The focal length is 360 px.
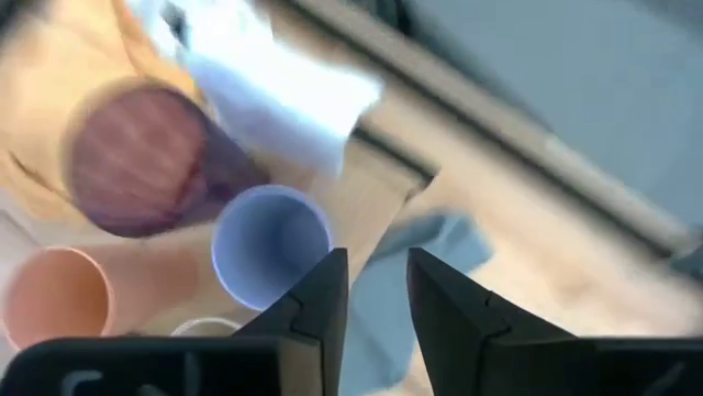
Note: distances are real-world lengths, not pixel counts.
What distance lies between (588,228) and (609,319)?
0.312 feet

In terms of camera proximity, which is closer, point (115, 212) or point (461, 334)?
point (461, 334)

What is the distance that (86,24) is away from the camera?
14.38 inches

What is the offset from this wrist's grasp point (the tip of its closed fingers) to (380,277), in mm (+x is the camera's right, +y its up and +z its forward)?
(22, -60, 261)

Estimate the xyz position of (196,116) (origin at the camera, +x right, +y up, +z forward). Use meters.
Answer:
(-0.085, 0.047, 0.200)

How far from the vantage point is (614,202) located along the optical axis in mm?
358

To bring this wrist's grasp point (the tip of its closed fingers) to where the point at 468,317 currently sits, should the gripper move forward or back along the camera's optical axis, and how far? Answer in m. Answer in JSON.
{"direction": "back", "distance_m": 0.042}

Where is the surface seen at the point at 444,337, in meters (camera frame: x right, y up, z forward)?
(0.021, -0.030, 0.078)

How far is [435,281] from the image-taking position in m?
0.08

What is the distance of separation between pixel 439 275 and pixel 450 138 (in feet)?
1.04

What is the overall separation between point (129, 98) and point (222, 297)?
216 mm

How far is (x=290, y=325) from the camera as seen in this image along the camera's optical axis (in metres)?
0.06

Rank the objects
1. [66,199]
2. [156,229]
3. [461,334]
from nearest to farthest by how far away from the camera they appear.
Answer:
[461,334] → [156,229] → [66,199]

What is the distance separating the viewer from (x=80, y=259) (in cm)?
24.5

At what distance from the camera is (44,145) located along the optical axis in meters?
0.36

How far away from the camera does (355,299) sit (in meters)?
0.37

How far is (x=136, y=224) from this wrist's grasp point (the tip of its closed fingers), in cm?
16.3

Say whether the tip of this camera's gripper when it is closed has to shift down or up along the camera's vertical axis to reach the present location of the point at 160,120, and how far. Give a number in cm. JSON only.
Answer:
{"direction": "up", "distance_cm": 6.6}

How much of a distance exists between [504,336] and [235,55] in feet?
0.68

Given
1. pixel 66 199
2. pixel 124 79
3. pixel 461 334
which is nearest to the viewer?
pixel 461 334

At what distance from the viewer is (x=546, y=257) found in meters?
0.37

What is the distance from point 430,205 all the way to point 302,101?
21.3 centimetres

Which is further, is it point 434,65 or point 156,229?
point 434,65

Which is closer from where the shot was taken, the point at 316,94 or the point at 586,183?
the point at 316,94

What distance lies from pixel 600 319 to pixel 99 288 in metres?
0.46

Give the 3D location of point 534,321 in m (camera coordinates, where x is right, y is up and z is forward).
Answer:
(0.034, -0.022, 0.065)

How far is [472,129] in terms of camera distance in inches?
14.89
